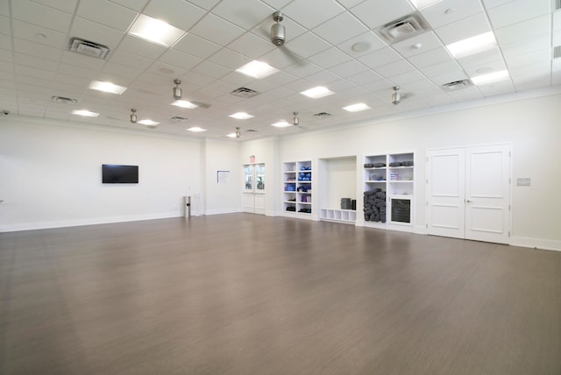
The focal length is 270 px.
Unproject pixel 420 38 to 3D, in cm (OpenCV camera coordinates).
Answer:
(193, -205, 369)

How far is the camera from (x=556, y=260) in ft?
15.6

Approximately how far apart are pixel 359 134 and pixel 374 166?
118 centimetres

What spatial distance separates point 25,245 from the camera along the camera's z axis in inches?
230

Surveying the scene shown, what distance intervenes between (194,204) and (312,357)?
1026cm

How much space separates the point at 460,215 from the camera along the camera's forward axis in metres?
6.60

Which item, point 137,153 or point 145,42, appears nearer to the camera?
point 145,42

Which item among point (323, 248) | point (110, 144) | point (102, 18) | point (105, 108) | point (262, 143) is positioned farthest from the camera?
point (262, 143)

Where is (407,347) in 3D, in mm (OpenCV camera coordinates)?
(1048, 1324, 2217)

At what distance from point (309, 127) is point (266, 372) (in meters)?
8.50

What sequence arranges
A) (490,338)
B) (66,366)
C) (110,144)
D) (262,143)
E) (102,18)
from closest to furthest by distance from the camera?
(66,366), (490,338), (102,18), (110,144), (262,143)

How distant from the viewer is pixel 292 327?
2516 millimetres

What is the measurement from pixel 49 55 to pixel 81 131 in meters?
5.58

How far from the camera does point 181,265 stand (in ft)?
14.5

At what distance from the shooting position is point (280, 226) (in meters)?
8.55

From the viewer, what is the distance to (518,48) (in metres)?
3.97

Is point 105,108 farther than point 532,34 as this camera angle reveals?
Yes

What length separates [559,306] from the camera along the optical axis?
118 inches

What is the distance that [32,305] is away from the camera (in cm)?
300

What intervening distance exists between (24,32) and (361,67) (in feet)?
15.8

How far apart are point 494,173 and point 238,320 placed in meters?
6.57

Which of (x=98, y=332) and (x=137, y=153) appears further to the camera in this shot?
(x=137, y=153)

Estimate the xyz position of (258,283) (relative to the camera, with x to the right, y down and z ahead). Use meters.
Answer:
(-0.30, 1.30, 3.63)
